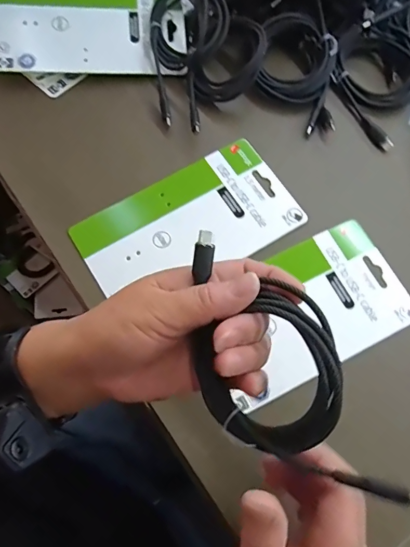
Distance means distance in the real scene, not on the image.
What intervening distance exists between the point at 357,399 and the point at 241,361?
0.169 meters

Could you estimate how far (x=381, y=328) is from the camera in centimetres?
31.1

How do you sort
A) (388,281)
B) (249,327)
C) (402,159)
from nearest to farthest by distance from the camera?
1. (249,327)
2. (388,281)
3. (402,159)

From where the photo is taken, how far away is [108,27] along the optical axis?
395mm

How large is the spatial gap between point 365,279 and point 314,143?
141 millimetres

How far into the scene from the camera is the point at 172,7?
0.401 metres

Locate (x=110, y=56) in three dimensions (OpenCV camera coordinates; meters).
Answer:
(-0.089, -0.204, 0.389)

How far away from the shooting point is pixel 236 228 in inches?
13.42

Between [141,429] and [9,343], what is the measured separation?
0.883 ft

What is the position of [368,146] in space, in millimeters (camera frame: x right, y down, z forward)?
(153, -118, 375)

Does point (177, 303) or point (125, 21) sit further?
point (125, 21)

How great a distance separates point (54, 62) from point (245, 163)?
0.665 ft

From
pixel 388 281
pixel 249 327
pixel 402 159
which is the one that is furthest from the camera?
pixel 402 159

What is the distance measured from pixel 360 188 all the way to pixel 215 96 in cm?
15.9

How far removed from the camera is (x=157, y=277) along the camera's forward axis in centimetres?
22.2

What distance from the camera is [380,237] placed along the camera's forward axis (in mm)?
358

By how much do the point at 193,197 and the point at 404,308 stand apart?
198 millimetres

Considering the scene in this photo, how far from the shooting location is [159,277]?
222 millimetres

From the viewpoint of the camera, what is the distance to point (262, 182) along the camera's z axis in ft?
1.170

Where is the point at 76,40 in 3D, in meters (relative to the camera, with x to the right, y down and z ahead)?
(-0.121, -0.219, 0.389)

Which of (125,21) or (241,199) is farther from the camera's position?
(125,21)

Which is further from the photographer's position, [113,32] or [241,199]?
[113,32]

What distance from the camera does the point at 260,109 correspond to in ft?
1.267
